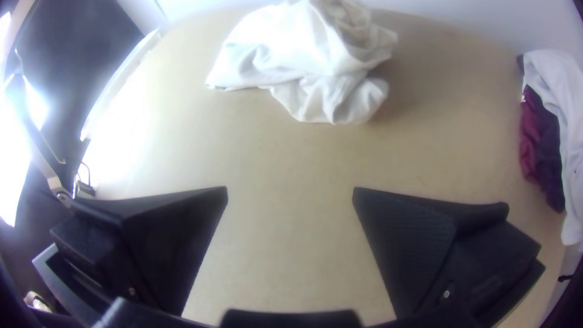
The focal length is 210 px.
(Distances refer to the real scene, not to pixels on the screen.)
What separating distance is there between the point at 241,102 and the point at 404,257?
299 millimetres

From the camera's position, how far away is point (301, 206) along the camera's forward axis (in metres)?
0.217

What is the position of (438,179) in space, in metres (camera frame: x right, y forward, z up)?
(0.161, 0.186, -0.044)

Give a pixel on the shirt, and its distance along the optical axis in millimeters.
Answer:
[315,67], 224 millimeters

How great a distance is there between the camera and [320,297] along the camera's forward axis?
0.164m

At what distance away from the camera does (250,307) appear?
0.566 ft

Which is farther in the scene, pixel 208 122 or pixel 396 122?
pixel 208 122

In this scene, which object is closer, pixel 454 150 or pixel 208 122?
pixel 454 150

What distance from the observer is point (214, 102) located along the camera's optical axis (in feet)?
1.099

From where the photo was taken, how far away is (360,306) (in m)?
0.149

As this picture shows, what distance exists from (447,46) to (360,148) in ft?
0.863

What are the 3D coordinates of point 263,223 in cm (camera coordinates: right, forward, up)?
(-3.1, 21.8, -9.4)

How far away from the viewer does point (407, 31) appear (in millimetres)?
301

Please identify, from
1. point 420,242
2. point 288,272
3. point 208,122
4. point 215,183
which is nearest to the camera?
point 420,242

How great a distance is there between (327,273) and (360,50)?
233mm

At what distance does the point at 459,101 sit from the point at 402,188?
0.156m

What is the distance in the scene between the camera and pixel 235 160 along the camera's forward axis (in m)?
0.268

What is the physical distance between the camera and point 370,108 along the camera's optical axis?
0.678ft
